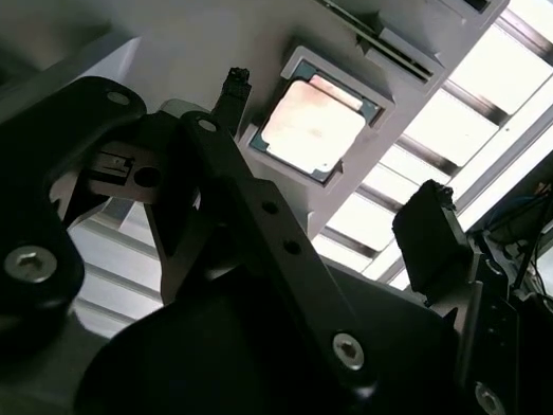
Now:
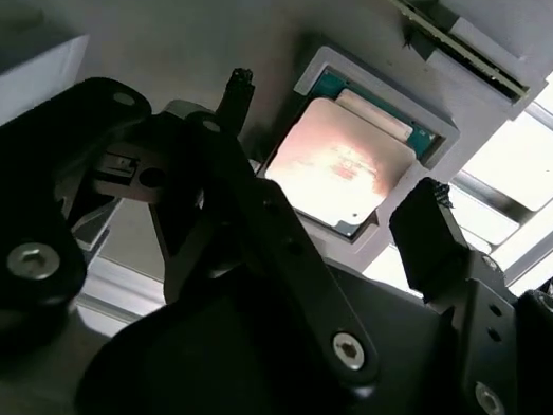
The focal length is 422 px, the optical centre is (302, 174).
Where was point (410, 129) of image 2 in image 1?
[361, 102]
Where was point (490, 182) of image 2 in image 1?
[424, 143]
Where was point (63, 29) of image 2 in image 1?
[125, 32]
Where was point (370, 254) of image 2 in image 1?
[339, 198]
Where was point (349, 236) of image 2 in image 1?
[322, 182]
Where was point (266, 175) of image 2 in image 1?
[262, 135]
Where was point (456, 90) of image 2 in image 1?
[393, 76]
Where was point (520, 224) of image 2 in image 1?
[451, 177]
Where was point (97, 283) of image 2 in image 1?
[133, 225]
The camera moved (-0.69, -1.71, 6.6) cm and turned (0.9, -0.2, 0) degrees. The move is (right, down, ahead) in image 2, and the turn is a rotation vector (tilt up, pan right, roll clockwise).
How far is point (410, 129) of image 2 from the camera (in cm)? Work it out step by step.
Match in image 1: (361, 102)
Lens distortion: small
Corrected for the turn = (361, 102) rotated by (-0.9, 0.2, 0) degrees = (362, 109)
Shift in x = 362 - 410 = -48 px
Pixels from centre = 362 - 302 = 60 px
Depth = (focal length * move right - pixels from centre * move ahead) / shift = (422 * (-0.69) - 60 * 6.6) / (-48) = (-291.18 - 396) / (-48) = -687.18 / (-48) = 14.3 cm
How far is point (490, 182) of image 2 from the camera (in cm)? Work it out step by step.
Match in image 1: (424, 143)
Lens distortion: small
Corrected for the turn = (424, 143) rotated by (-0.9, 0.2, 0) degrees = (425, 150)
Shift in x = 425 - 490 = -65 px
Pixels from centre = 425 - 302 = 123 px
Depth = (focal length * move right - pixels from centre * move ahead) / shift = (422 * (-0.69) - 123 * 6.6) / (-65) = (-291.18 - 811.8) / (-65) = -1102.98 / (-65) = 17.0 cm
